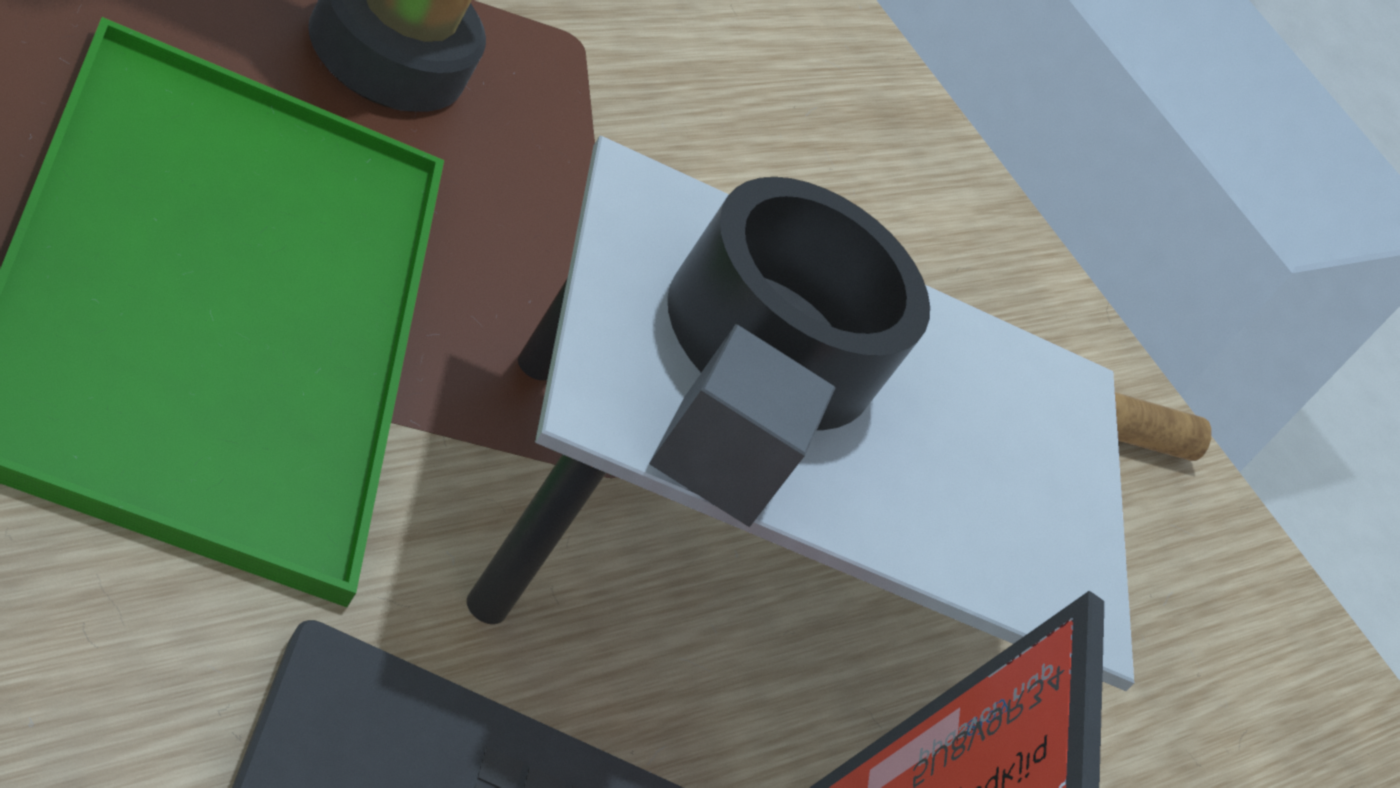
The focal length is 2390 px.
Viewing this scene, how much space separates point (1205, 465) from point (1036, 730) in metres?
0.511

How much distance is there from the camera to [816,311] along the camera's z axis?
3.407ft

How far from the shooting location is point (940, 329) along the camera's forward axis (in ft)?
3.521

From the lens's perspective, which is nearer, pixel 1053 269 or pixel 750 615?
pixel 750 615

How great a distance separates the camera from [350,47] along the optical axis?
46.14 inches

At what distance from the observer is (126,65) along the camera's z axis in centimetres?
111.8

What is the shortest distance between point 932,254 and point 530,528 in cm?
44.4

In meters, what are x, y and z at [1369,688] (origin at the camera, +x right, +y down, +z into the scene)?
(0.353, 0.155, 1.259)

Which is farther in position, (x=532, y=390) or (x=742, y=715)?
(x=532, y=390)

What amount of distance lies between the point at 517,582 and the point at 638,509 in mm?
120

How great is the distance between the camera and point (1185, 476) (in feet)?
4.291

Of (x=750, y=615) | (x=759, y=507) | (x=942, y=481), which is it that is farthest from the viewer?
(x=750, y=615)

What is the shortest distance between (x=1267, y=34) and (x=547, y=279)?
4.708 ft

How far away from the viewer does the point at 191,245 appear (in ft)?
3.477

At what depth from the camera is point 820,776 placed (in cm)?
103.1

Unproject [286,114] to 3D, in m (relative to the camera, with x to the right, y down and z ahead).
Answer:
(-0.199, -0.134, 1.149)

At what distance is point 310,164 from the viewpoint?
3.718ft
